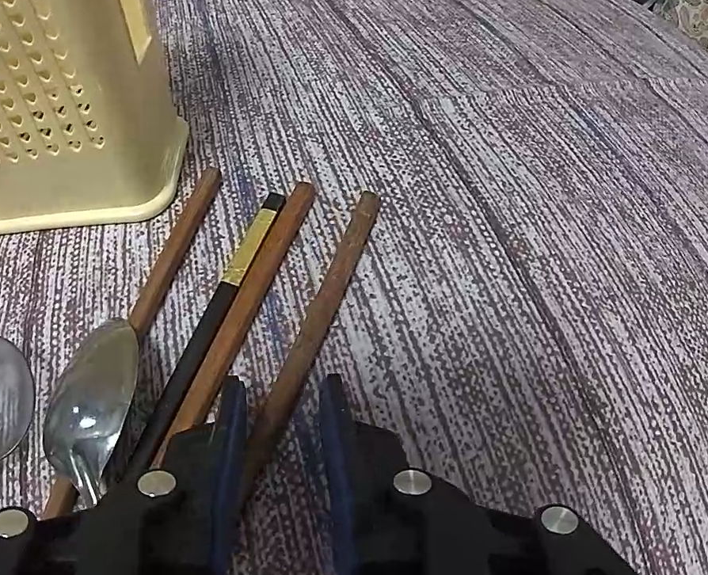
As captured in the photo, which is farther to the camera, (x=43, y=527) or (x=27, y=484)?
(x=27, y=484)

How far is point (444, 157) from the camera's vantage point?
189 millimetres

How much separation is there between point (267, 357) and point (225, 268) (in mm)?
36

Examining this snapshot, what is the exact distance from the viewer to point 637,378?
0.444ft

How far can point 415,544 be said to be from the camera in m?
0.068

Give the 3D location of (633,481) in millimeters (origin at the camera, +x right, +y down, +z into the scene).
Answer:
(83, 56, 117)

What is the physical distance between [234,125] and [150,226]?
0.063 m

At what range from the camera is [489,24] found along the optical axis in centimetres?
26.2

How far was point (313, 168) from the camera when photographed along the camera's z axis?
0.184m

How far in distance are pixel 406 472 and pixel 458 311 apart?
2.98 inches

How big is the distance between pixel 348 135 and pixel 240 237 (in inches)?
2.66

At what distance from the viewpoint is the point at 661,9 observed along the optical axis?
0.482m

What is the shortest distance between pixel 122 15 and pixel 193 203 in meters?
0.072

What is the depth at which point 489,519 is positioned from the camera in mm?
74

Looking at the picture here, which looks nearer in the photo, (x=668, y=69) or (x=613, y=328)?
(x=613, y=328)

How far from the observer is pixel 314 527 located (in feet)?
0.366

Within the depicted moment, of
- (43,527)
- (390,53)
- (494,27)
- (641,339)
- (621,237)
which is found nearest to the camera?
(43,527)

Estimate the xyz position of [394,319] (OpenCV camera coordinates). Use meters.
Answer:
(0.012, 0.010, 0.147)

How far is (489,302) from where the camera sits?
15.1 cm

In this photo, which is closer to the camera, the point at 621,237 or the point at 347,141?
the point at 621,237

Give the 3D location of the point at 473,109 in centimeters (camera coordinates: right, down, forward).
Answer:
(5.6, -8.0, 20.8)

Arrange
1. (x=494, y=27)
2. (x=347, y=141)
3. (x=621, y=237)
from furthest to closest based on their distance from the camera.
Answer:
(x=494, y=27) > (x=347, y=141) > (x=621, y=237)

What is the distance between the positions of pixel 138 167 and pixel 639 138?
228 mm
